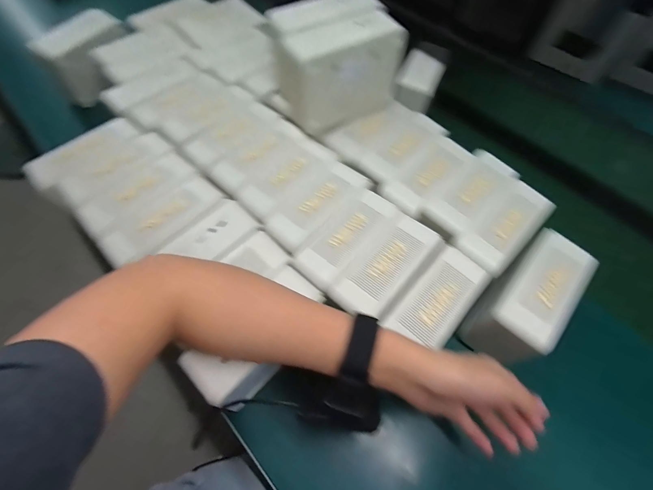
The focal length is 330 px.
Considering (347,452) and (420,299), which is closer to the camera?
(420,299)

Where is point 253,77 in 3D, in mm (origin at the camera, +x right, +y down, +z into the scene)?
(-110, -252, 492)

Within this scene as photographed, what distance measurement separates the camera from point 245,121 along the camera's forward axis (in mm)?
442

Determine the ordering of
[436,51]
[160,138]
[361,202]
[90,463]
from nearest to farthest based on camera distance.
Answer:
1. [361,202]
2. [160,138]
3. [436,51]
4. [90,463]

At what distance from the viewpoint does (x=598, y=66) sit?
0.65 m

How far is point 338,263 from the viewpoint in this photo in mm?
346

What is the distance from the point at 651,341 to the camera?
1.578 feet

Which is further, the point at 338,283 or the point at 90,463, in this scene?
the point at 90,463

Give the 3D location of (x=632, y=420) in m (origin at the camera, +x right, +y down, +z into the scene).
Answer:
(0.427, 0.245, 0.457)

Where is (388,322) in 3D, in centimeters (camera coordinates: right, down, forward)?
(6.0, 7.5, 31.6)

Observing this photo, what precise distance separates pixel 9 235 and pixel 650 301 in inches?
74.88

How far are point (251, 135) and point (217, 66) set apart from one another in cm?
17.1

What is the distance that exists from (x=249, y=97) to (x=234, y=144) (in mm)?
104

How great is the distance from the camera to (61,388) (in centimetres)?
17.9

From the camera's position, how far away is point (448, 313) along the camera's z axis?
321mm

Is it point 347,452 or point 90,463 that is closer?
point 347,452

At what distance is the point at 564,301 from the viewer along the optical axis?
1.071 ft

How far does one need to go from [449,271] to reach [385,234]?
78mm

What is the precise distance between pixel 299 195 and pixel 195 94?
0.773 ft

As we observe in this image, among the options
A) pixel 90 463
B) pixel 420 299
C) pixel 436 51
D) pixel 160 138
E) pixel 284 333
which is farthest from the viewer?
pixel 90 463

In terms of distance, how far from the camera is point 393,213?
1.252 feet

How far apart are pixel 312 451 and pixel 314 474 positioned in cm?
2.4

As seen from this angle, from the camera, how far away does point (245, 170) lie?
40.7 centimetres
